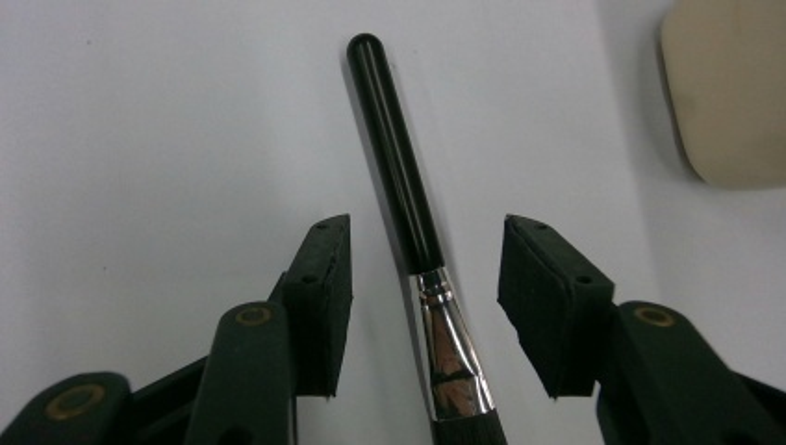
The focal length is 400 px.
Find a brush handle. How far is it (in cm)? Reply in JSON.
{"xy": [418, 241], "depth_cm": 11.7}
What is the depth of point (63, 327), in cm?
10.1
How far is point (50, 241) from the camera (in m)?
0.10
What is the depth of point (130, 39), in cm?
11.2
